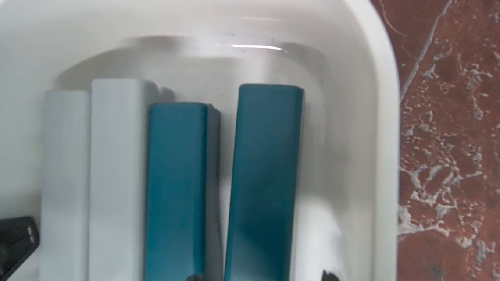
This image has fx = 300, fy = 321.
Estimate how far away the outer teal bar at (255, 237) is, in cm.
12.5
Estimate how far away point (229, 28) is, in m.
0.16
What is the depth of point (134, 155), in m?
0.13
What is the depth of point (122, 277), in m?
0.13
